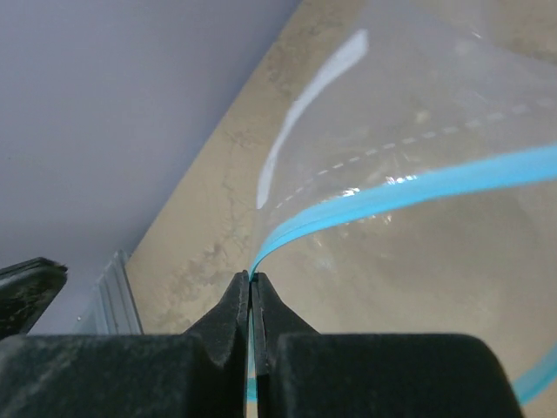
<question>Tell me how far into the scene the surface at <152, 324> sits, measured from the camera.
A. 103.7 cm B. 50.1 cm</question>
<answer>B</answer>
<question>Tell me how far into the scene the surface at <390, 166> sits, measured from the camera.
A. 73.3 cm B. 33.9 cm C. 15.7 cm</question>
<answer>B</answer>
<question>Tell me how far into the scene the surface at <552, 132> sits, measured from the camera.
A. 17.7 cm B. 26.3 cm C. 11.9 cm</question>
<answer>B</answer>
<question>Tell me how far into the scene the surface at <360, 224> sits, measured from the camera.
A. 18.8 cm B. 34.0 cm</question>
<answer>B</answer>
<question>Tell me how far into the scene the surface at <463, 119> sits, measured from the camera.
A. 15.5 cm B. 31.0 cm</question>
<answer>B</answer>
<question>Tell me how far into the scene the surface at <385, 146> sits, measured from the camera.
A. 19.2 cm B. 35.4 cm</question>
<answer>B</answer>
